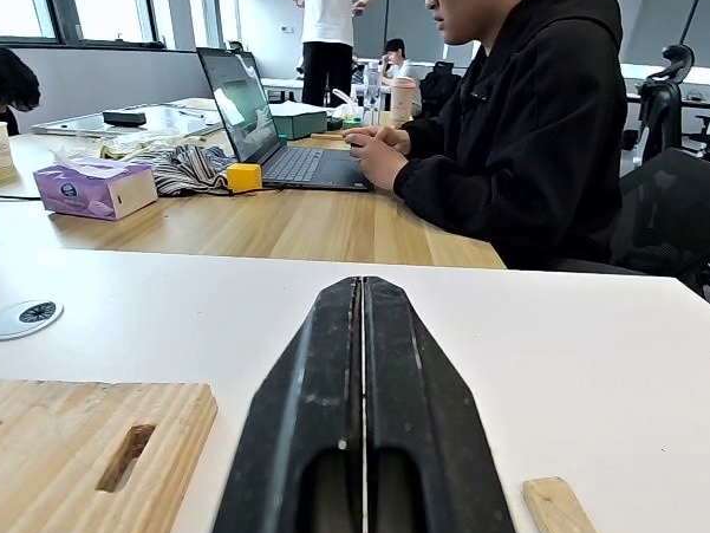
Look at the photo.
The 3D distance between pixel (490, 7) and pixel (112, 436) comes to 81 centimetres.
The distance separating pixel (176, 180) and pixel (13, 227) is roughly 23 centimetres.
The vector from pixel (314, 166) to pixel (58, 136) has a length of 78 centimetres.
